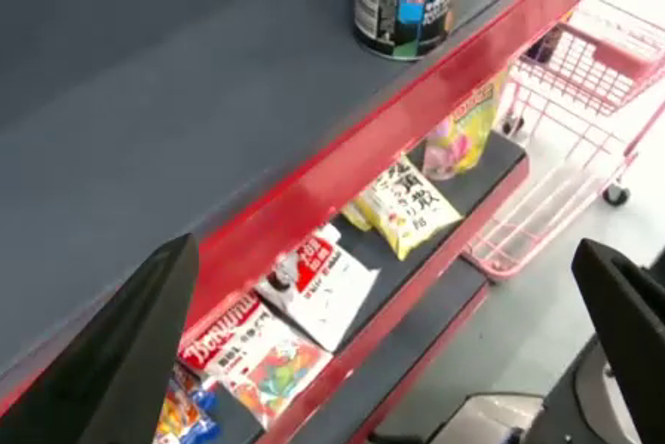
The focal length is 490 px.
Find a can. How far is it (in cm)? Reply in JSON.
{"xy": [404, 27], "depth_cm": 30.2}
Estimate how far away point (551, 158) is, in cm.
152.5
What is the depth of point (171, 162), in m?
0.27
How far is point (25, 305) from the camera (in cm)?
22.1
